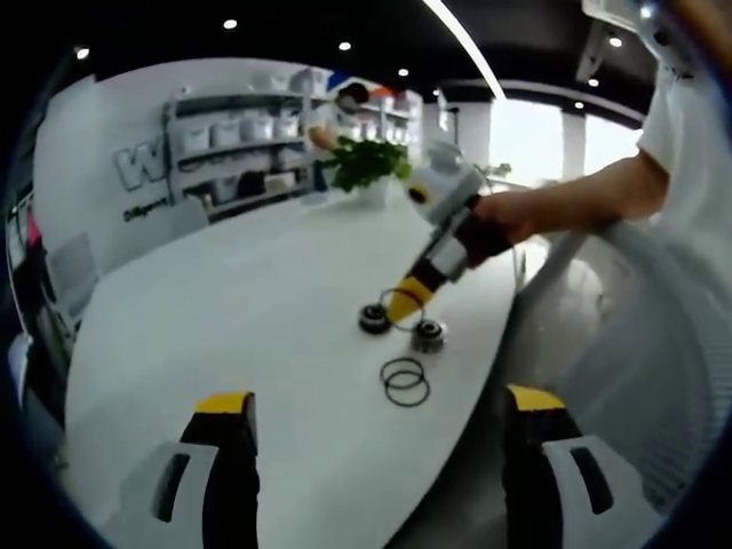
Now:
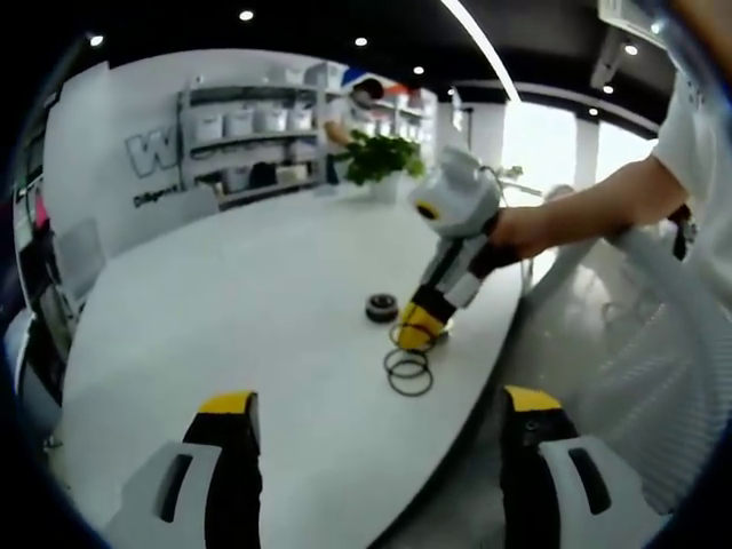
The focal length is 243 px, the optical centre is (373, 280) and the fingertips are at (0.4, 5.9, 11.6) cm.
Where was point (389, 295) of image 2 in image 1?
[382, 306]
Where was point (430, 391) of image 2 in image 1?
[428, 400]
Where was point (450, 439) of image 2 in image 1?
[449, 446]
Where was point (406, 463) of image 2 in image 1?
[407, 472]
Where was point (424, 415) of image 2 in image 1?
[423, 424]
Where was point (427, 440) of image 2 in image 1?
[427, 449]
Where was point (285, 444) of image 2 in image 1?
[285, 454]
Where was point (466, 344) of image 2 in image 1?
[462, 347]
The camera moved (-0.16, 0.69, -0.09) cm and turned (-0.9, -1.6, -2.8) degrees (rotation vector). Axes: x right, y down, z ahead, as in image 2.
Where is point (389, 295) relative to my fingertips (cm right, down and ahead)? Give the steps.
Same point in image 1: (382, 306)
Lens distortion: small
Without the rotation = (382, 306) rotated by (0.9, 1.6, 2.8) degrees = (388, 303)
Parallax in y = 303 - 295 = 8 px, too small to triangulate
Depth ≈ 31.3 cm
Right of the camera = (x - centre x) × depth / focal length = (389 - 373) × 31.3 / 243 = 2.1 cm
Down from the camera = (y - centre y) × depth / focal length = (295 - 280) × 31.3 / 243 = 1.9 cm
Offset = (right, down, depth) - fingertips = (2.1, 1.9, 31.3) - (0.4, 5.9, 11.6) = (1.7, -4.0, 19.7) cm
If I closed now, would that point be between the fingertips? no
